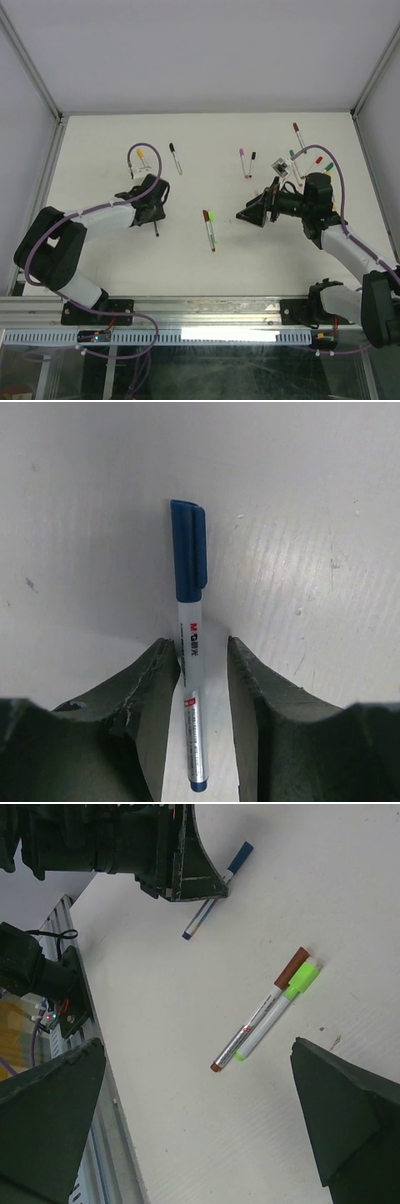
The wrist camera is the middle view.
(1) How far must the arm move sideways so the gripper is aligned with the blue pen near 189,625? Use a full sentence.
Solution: Laterally, the blue pen near 189,625 lies away from the gripper tips by 0.2 in left.
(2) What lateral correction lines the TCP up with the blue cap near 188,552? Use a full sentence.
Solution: The left/right displacement of the blue cap near 188,552 relative to the tool tip is 0.2 in left.
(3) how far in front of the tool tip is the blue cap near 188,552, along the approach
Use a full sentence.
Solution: Measured along the approach axis, the fingertips are short of the blue cap near 188,552 by 0.8 in.
